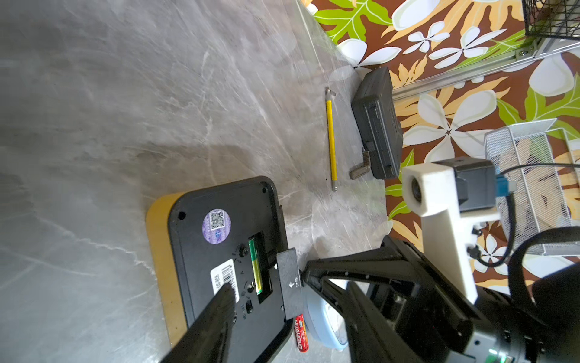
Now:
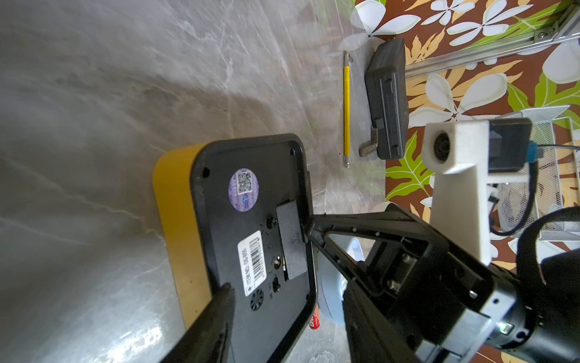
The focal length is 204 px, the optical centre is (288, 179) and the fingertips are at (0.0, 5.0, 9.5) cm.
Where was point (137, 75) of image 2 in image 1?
[132, 144]
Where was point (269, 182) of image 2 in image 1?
[241, 217]
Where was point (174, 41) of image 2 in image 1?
[162, 114]
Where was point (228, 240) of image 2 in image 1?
[201, 268]
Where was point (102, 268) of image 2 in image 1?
[101, 293]
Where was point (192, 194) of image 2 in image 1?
[169, 234]
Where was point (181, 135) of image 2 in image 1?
[166, 184]
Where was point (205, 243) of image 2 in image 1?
[179, 272]
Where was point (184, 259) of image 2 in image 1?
[167, 285]
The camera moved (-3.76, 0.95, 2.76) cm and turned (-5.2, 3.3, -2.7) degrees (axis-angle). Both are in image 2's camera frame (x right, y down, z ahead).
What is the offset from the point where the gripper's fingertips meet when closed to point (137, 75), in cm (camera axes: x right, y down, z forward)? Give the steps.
Same point in image 1: (132, 144)
Lens distortion: small, but non-square pixels can throw off triangulation
Estimated depth: about 10.5 cm
Right of the camera: about -7.8 cm
Down from the camera: about -5.1 cm
From the fingertips = (right, down, depth) - fingertips = (-7.8, -5.1, 10.5) - (0.0, 5.0, 9.5) = (-7.8, -10.1, 1.0) cm
Would the fingertips close on that exact spot? no
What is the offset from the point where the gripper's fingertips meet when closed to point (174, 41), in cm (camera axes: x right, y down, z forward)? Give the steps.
Same point in image 1: (162, 114)
Lens distortion: small, but non-square pixels can throw off triangulation
Estimated depth: about 12.0 cm
Right of the camera: about -6.7 cm
Down from the camera: about -7.6 cm
From the fingertips = (right, down, depth) - fingertips = (-6.7, -7.6, 12.0) - (0.0, 5.0, 9.5) = (-6.7, -12.6, 2.5) cm
Would the fingertips close on that exact spot? no
